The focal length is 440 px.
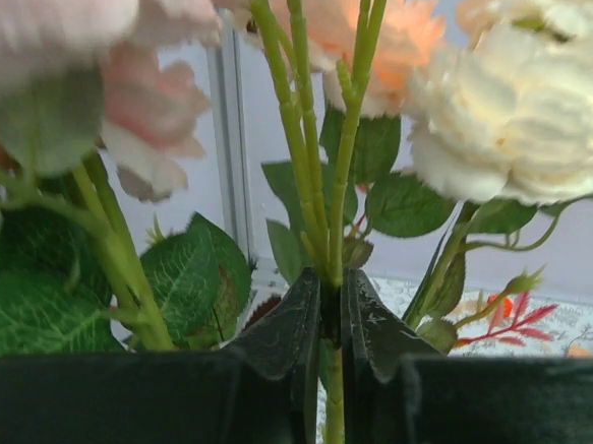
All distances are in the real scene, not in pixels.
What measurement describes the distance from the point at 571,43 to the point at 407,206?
0.08 m

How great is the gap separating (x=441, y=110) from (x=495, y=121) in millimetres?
16

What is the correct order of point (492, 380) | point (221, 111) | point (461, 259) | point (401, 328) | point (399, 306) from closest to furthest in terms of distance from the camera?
point (492, 380) → point (401, 328) → point (461, 259) → point (221, 111) → point (399, 306)

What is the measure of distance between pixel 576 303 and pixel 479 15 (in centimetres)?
61.1

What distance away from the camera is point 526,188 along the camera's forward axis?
0.12 metres

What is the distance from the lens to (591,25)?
0.12 metres

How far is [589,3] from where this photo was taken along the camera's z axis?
0.13 m

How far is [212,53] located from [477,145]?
450 millimetres

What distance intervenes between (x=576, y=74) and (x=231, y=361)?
12.2 centimetres

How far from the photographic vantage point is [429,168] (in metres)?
0.13

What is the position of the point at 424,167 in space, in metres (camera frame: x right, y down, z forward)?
(0.038, -0.016, 0.127)

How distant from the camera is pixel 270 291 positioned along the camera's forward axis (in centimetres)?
64.3

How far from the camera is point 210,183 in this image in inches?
22.08

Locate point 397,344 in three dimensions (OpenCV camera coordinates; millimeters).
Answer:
(19, 23, 81)

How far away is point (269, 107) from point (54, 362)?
545mm

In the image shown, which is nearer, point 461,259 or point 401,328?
point 401,328

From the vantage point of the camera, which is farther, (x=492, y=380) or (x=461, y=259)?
(x=461, y=259)

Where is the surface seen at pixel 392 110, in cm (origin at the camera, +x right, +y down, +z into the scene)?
(3.4, -3.9, 15.1)

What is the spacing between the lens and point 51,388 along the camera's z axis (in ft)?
0.11

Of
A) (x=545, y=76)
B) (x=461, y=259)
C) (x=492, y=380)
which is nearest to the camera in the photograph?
(x=492, y=380)

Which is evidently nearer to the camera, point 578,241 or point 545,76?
point 545,76

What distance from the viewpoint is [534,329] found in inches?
22.33

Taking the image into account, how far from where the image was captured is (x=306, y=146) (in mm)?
110
